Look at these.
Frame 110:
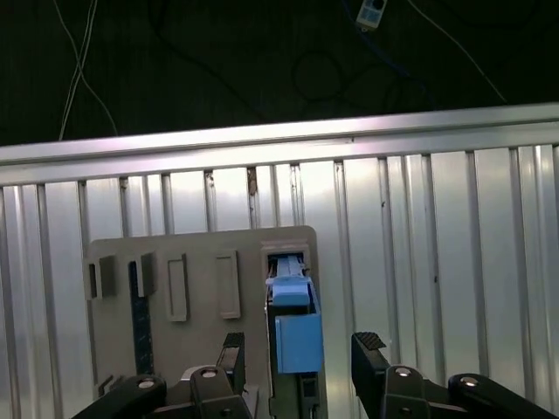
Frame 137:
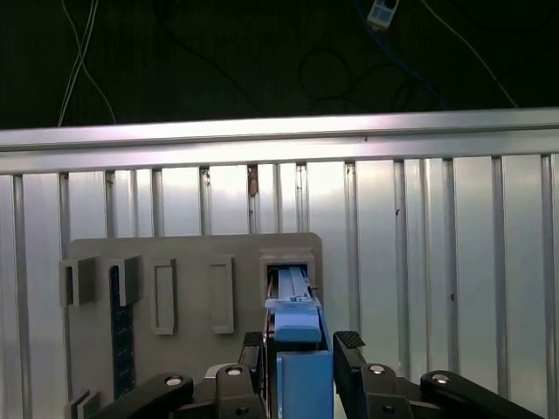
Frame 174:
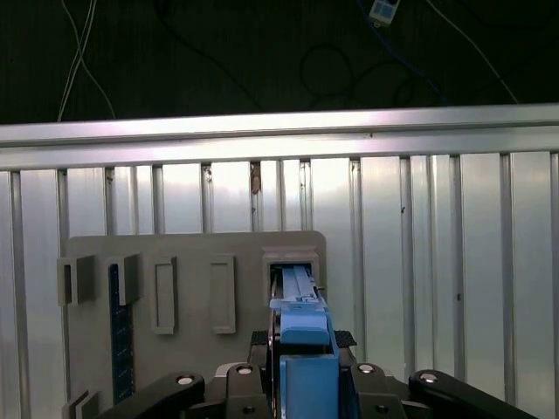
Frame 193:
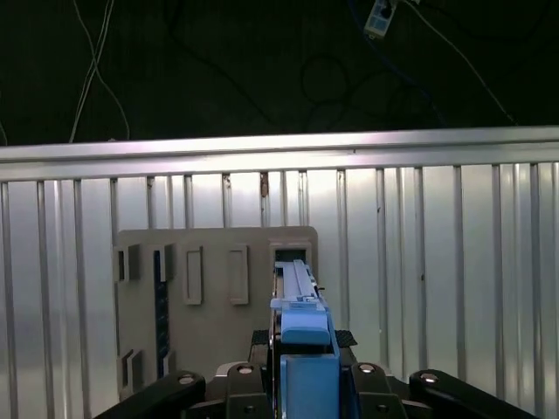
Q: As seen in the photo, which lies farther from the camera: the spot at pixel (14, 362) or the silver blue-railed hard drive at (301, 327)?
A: My answer is the spot at pixel (14, 362).
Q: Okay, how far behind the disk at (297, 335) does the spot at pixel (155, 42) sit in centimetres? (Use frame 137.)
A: My estimate is 99.4 centimetres.
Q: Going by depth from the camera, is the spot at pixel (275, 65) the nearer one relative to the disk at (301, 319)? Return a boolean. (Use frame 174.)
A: false
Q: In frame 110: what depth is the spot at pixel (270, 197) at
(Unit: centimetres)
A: 31.9 centimetres from the camera.
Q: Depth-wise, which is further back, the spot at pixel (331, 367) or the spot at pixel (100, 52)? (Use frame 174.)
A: The spot at pixel (100, 52) is deeper.
